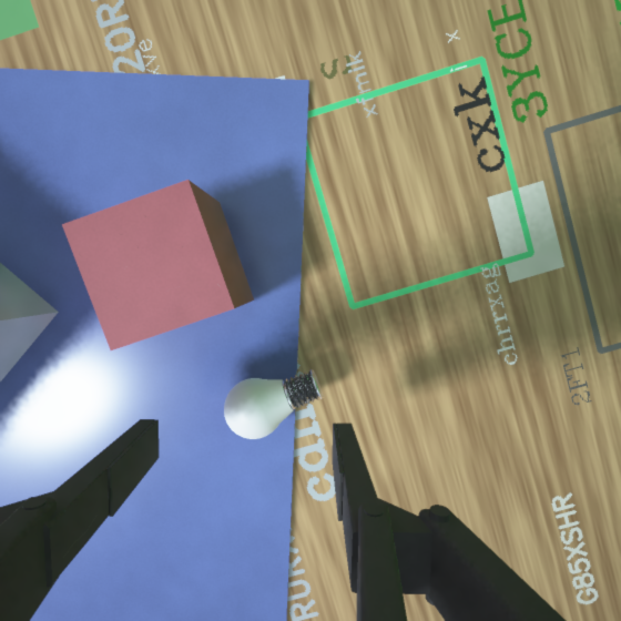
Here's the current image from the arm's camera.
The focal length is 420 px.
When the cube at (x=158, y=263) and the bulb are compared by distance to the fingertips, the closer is the bulb.
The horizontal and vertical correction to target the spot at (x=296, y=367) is 17 mm right and 17 mm up.
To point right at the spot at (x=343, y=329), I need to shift 39 mm right and 34 mm up.
